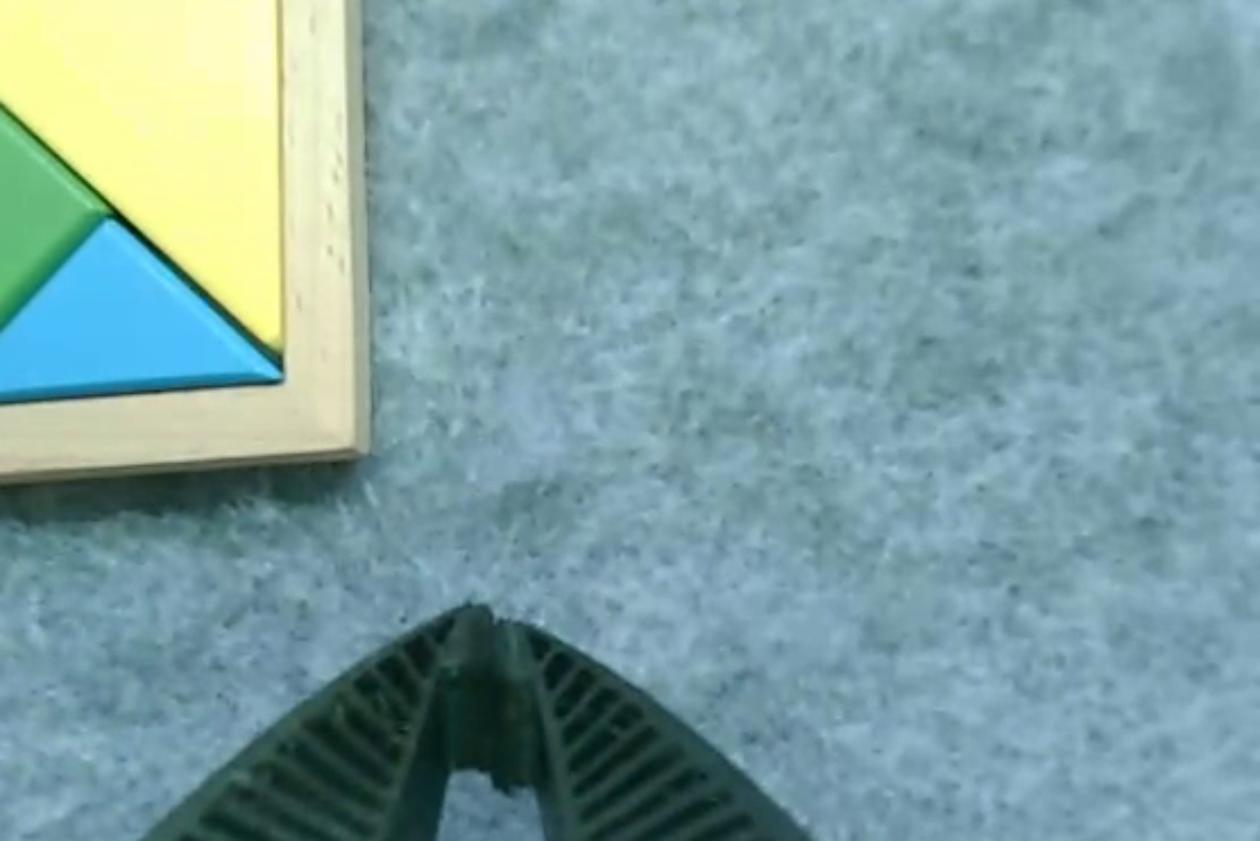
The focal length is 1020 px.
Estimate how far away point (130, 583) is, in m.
0.141
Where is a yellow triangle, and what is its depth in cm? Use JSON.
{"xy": [123, 41], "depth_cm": 14.3}
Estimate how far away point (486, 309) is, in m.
0.142
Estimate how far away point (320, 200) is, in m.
0.138
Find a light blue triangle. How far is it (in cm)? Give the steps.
Pixel: (114, 325)
Edges: (98, 228), (111, 393)
Span in the image = √((111 − 98)² + (393 − 228)²) = 166 px
Physical span ≈ 2.3 cm
Depth = focal length × physical span / span in the image = 1020 × 2.3 / 166 = 14.1 cm
